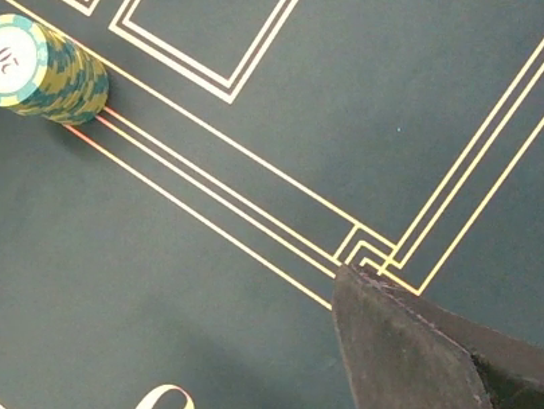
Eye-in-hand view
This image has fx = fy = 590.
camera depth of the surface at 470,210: 27.9 centimetres.
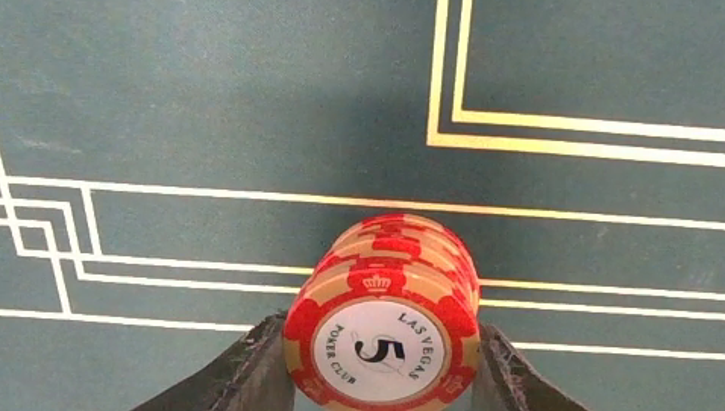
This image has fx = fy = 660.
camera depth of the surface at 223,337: 18.2 centimetres.
